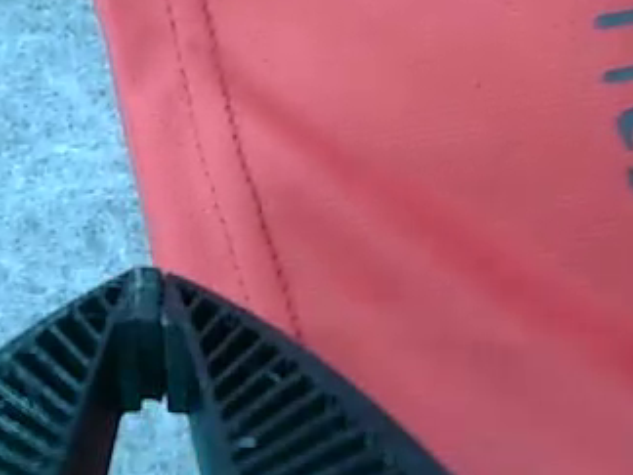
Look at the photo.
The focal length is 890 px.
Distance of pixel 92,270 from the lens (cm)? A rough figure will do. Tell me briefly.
It's 16 cm away.
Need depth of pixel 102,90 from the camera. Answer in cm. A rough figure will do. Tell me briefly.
It's roughly 16 cm from the lens.
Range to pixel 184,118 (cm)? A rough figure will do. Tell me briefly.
The depth is 15 cm.
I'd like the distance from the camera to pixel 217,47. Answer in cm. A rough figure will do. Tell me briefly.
About 14 cm from the camera.
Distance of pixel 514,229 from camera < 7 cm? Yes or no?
No.
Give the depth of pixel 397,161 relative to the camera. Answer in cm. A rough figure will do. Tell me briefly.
I'd say 14 cm.
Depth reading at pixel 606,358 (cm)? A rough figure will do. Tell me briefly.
Somewhere near 14 cm.
